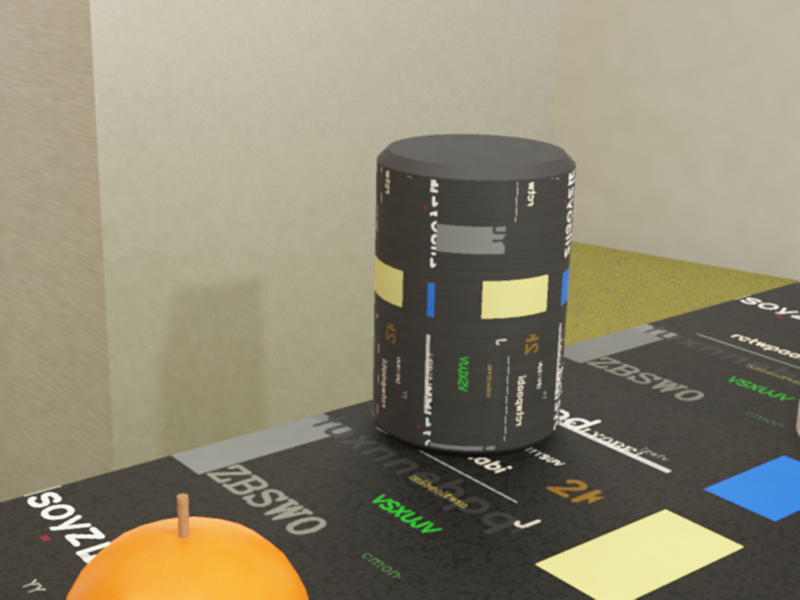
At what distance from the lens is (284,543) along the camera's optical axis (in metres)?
0.393

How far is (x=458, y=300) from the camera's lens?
43.6 centimetres

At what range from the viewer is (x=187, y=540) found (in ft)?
0.922

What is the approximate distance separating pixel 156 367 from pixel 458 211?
728 millimetres

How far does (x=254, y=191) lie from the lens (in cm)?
112.7

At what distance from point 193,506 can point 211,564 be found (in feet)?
0.476

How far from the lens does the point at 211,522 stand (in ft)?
0.959

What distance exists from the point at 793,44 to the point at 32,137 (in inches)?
82.46

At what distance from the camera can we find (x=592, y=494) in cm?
43.1

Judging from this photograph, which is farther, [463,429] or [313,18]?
[313,18]

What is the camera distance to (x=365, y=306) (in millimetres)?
1245

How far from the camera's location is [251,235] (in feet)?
3.730

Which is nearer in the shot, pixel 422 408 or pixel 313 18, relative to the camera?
pixel 422 408

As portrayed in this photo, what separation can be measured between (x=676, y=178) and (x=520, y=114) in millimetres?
1775

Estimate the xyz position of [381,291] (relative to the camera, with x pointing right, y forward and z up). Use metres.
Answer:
(-0.007, 0.458, 0.003)

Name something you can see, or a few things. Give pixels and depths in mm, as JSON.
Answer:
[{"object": "can", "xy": [471, 292], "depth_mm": 434}]

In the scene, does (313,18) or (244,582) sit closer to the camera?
(244,582)

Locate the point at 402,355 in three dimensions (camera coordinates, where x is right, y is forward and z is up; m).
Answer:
(0.001, 0.452, -0.020)
